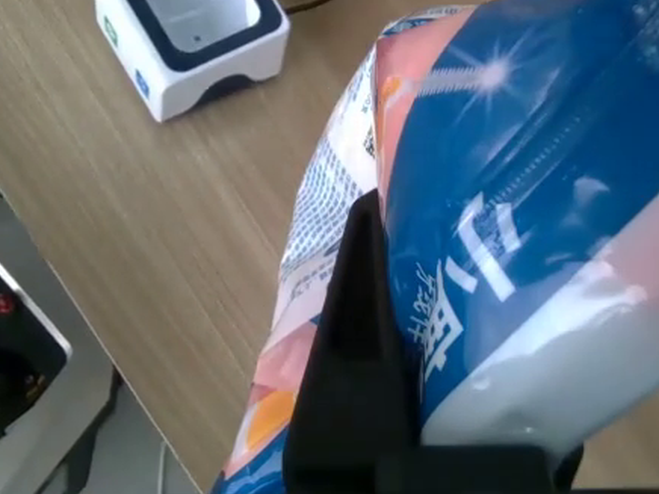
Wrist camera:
camera range to the point at 360,5 (cm) ... 46.7
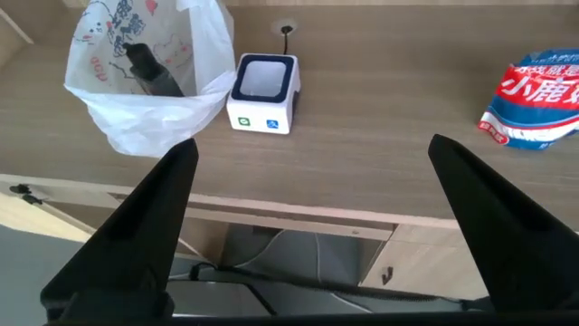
camera range to the point at 215,231 (cm) ... 102.8
